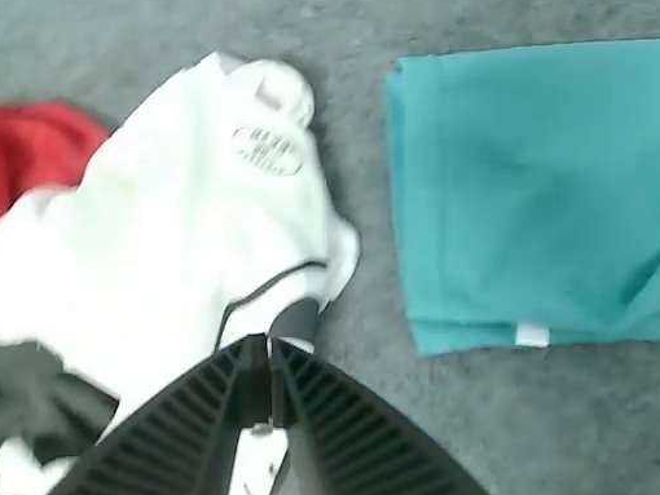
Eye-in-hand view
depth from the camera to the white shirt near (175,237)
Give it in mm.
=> About 224 millimeters.
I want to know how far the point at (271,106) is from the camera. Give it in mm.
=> About 273 millimeters.
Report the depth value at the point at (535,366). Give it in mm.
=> About 283 millimeters.
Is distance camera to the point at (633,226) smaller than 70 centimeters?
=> Yes.
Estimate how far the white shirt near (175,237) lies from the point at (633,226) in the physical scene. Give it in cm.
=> About 21.1 centimeters.
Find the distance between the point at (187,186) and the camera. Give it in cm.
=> About 23.5 centimeters.
